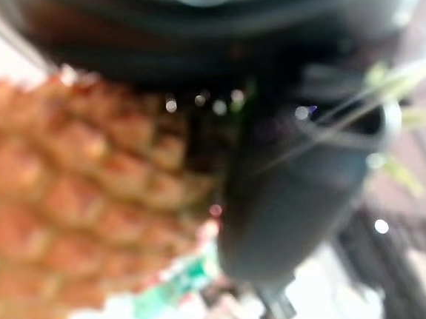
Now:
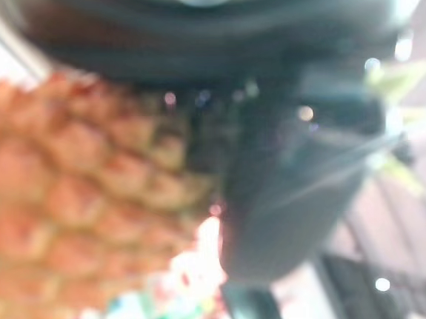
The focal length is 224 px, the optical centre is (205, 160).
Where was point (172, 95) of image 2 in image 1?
moved
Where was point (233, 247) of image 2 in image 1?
on the gripper
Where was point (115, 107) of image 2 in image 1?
moved
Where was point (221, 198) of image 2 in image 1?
on the gripper
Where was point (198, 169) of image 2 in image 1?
moved
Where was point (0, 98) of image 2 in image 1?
on the gripper
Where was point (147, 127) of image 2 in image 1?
moved
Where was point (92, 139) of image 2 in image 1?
moved
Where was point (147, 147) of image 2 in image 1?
moved
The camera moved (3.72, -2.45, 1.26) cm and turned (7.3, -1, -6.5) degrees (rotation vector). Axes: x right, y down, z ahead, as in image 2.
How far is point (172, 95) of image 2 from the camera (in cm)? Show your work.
In image 1: it moved, so can't triangulate
Depth by eye ~ 6.6 cm
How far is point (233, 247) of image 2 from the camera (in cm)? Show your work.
In image 1: it moves with the camera, so can't triangulate
Depth by eye ~ 6.2 cm
